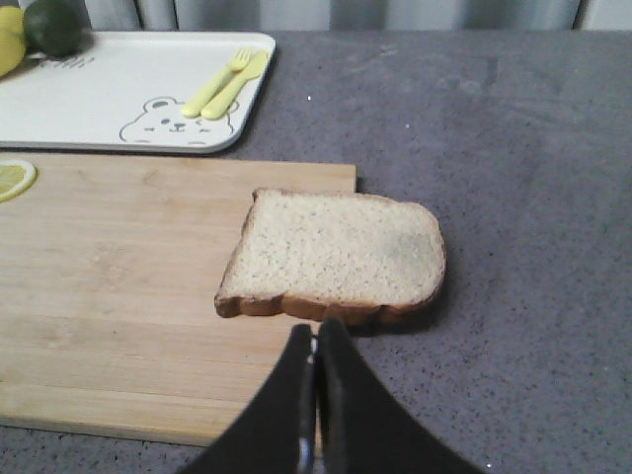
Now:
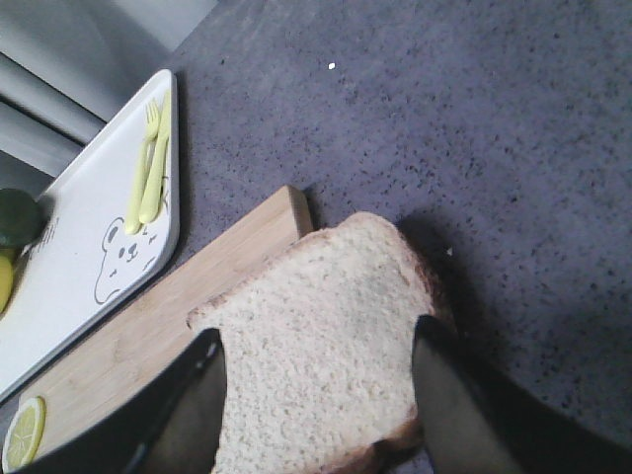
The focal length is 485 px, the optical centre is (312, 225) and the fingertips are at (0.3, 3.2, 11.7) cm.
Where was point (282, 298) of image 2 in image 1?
[343, 216]
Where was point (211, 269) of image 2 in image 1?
[269, 176]
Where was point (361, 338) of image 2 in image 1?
[393, 259]
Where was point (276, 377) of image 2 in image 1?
[322, 250]
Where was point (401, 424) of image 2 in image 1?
[403, 303]
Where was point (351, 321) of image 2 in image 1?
[389, 249]
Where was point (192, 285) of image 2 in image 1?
[247, 176]
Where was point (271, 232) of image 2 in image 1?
[332, 182]
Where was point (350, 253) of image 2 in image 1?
[401, 218]
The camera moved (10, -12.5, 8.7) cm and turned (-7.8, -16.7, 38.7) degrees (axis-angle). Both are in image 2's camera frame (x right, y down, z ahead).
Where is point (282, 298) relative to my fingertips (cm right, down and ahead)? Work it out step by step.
In image 1: (343, 216)
Lens distortion: small
Corrected for the turn = (343, 216) rotated by (7.8, 16.7, -38.7) degrees = (446, 84)
Parallax in y = 84 - 298 = -214 px
Pixels from centre = 84 - 225 = -141 px
Depth = (focal length * move down - pixels from centre * move ahead) / parallax = (485 * (-12.5) - (-141) * 8.7) / (-214) = (-6062.5 - (-1226.7)) / (-214) = -4835.8 / (-214) = 22.6 cm
Right of the camera = (x - centre x) * depth / focal length = (282 - 312) * 22.6 / 485 = -1.4 cm
Down from the camera = (y - centre y) * depth / focal length = (298 - 225) * 22.6 / 485 = 3.4 cm
From the fingertips = (right, down, depth) - fingertips = (-1.4, 3.4, 22.6) - (0.3, 3.2, 11.7) = (-1.7, 0.2, 10.9) cm
Would closing now pinch that exact spot? no
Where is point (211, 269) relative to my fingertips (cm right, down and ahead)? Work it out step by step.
In image 1: (269, 176)
Lens distortion: small
Corrected for the turn = (269, 176) rotated by (7.8, 16.7, -38.7) degrees = (357, 104)
Parallax in y = 104 - 269 = -165 px
Pixels from centre = 104 - 225 = -121 px
Depth = (focal length * move down - pixels from centre * move ahead) / parallax = (485 * (-12.5) - (-121) * 8.7) / (-165) = (-6062.5 - (-1052.7)) / (-165) = -5009.8 / (-165) = 30.4 cm
Right of the camera = (x - centre x) * depth / focal length = (211 - 312) * 30.4 / 485 = -6.3 cm
Down from the camera = (y - centre y) * depth / focal length = (269 - 225) * 30.4 / 485 = 2.8 cm
From the fingertips = (right, down, depth) - fingertips = (-6.3, 2.8, 30.4) - (0.3, 3.2, 11.7) = (-6.6, -0.4, 18.7) cm
Would closing now pinch that exact spot? no
